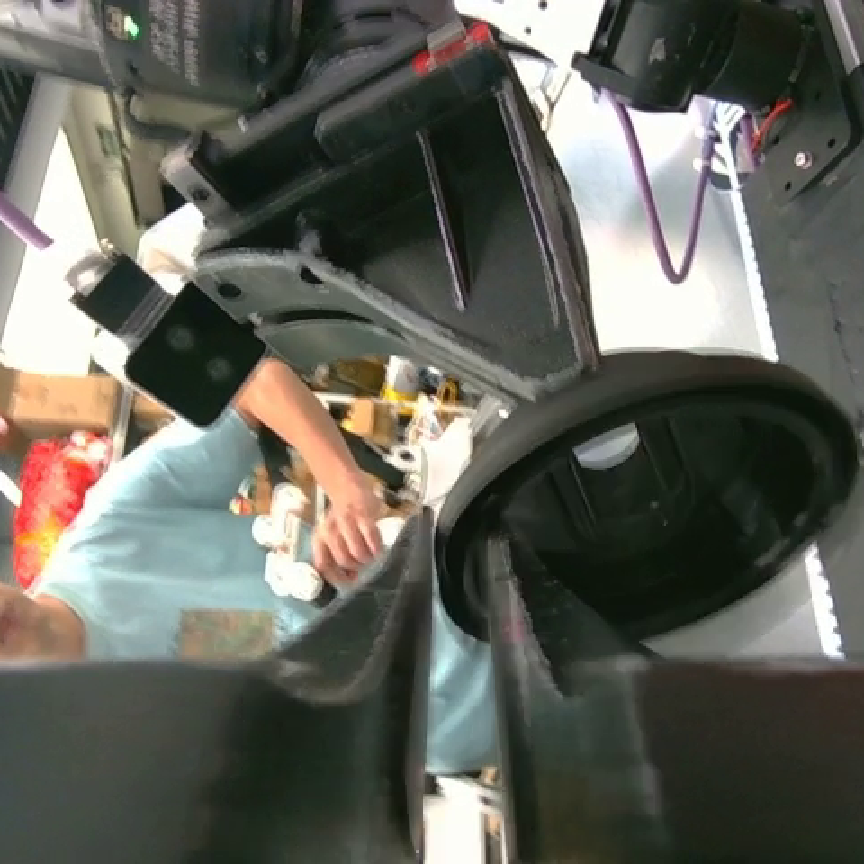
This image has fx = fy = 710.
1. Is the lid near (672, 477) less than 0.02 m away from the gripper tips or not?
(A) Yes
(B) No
(B) No
